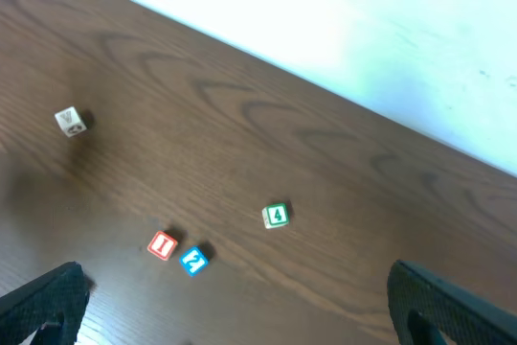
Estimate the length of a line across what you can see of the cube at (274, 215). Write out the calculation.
Real size ~ 3.5 cm
Endpoints: (264, 218), (287, 213)
Apparent size = sqrt((287 - 264)**2 + (218 - 213)**2) = 24 px
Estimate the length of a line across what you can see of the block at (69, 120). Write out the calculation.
Real size ~ 3.9 cm
Endpoints: (64, 109), (76, 133)
Apparent size = sqrt((76 - 64)**2 + (133 - 109)**2) = 27 px
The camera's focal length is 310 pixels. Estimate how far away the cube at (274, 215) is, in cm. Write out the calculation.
Depth = focal length * real size / apparent size = 310 * 3.5 / 24 = 45.2 cm
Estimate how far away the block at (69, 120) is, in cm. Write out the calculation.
Depth = focal length * real size / apparent size = 310 * 3.9 / 27 = 44.8 cm
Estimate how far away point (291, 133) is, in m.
0.532
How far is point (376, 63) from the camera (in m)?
0.508
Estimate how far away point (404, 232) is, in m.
0.498
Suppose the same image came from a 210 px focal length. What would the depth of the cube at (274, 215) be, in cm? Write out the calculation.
Depth = focal length * real size / apparent size = 210 * 3.5 / 24 = 30.6 cm
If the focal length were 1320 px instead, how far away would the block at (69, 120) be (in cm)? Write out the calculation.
Depth = focal length * real size / apparent size = 1320 * 3.9 / 27 = 190.7 cm
